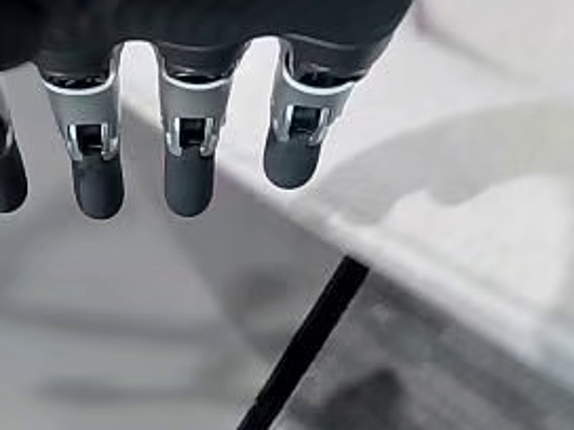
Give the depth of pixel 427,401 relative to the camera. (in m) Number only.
0.804

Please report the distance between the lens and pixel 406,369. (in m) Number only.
0.824

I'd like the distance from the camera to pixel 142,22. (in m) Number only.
0.083

